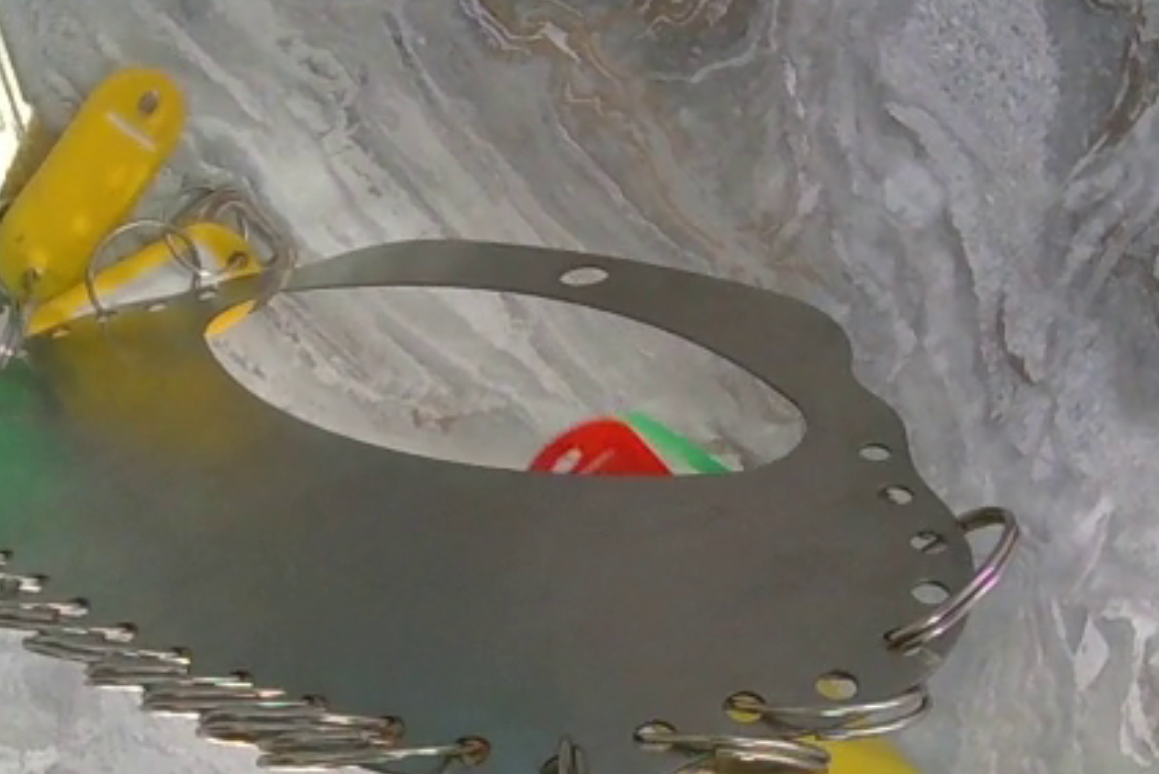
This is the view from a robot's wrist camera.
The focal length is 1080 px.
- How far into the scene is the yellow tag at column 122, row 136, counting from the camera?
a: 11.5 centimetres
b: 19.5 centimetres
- b
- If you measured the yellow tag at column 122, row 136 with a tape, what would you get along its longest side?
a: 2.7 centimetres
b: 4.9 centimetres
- b
